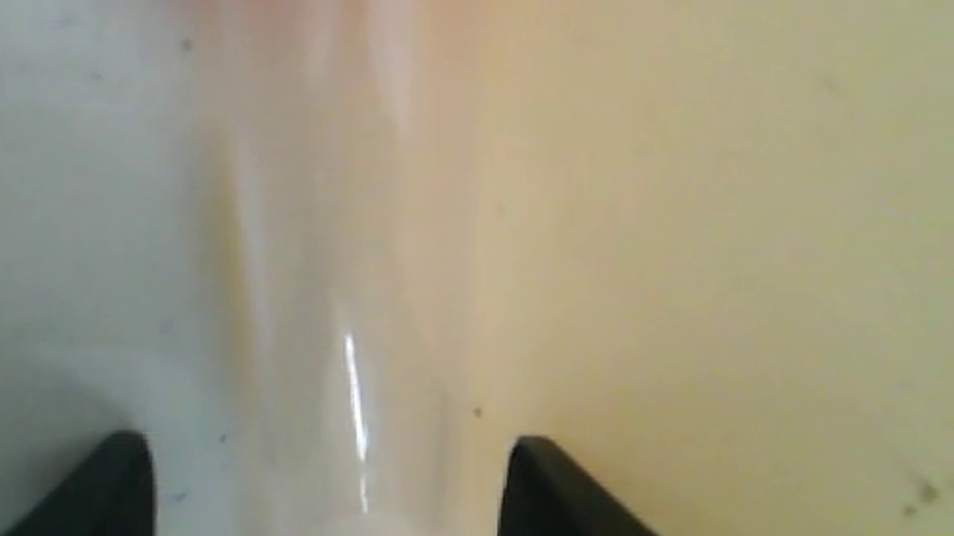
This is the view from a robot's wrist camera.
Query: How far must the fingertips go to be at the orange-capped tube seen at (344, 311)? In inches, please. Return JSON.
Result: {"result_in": 0.9}
